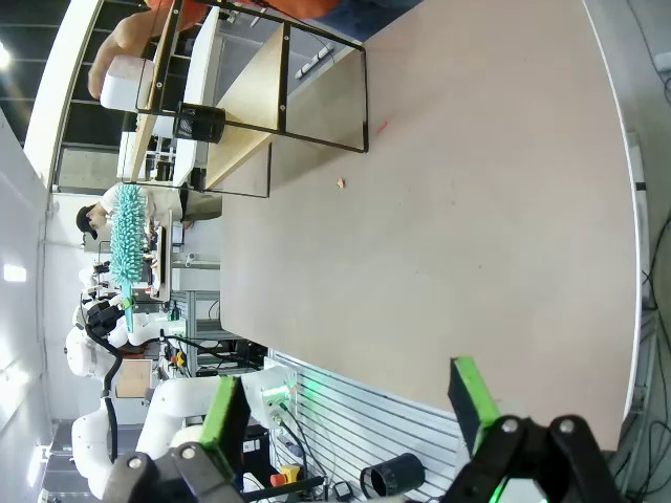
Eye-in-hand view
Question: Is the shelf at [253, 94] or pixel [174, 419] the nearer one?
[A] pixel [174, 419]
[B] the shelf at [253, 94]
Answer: B

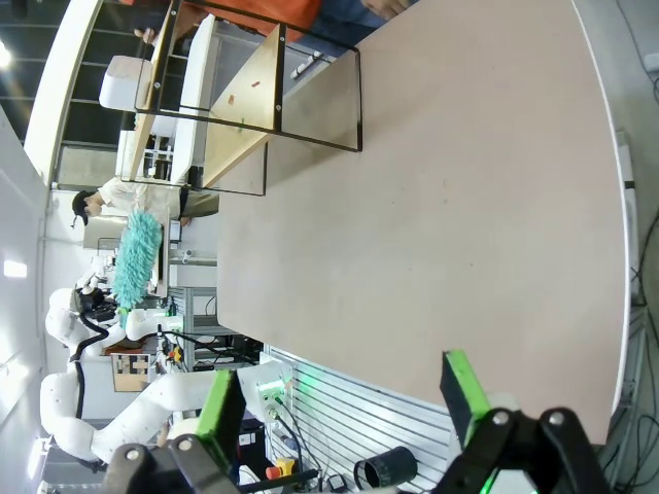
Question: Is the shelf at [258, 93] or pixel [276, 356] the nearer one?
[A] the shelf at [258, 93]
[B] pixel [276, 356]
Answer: A

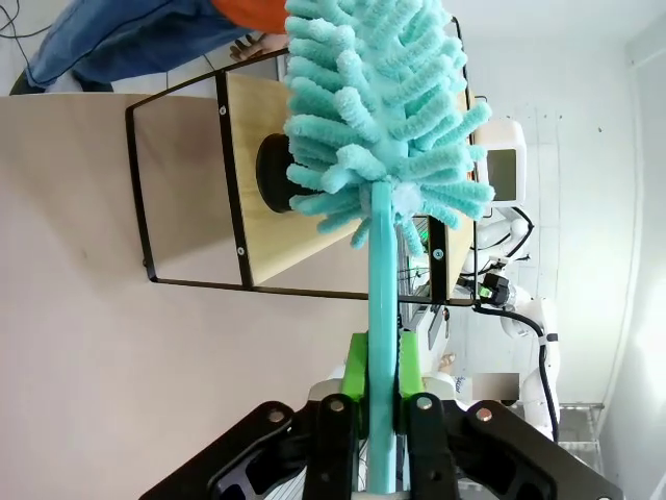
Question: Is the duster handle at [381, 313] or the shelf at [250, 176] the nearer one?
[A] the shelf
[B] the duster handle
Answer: B

